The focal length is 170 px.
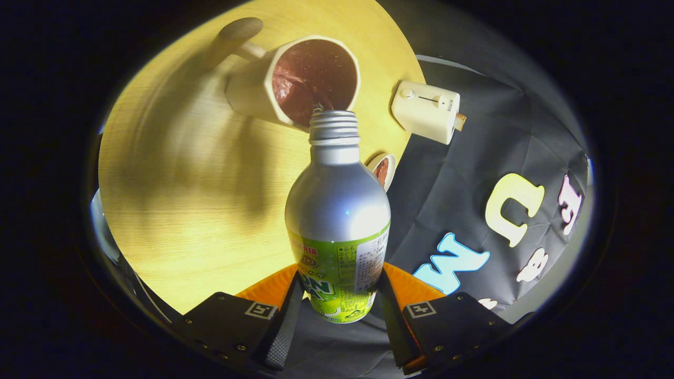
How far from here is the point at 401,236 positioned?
72.6cm

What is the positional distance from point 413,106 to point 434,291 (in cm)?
48.4

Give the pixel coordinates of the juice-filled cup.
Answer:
[310,79]

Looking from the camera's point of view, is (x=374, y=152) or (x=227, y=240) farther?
(x=374, y=152)

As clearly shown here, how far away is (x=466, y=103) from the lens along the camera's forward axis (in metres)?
0.510

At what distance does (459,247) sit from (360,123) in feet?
2.236

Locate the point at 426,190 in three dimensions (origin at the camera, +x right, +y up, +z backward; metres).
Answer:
(0.352, 0.028, -0.663)

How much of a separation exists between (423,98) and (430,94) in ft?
0.095

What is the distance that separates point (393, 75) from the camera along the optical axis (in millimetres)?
366

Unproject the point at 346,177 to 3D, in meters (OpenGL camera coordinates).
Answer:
(0.002, 0.011, -0.083)

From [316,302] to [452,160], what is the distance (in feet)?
2.389

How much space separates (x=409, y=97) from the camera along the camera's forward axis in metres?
0.372

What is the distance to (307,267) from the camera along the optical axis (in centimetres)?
9.7

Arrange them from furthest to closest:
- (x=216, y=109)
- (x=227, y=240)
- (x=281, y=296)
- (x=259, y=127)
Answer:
(x=227, y=240) > (x=259, y=127) > (x=216, y=109) > (x=281, y=296)

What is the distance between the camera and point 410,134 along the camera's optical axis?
616 mm

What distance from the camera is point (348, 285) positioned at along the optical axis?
0.097 metres

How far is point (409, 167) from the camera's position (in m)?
0.691

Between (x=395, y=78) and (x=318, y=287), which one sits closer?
(x=318, y=287)
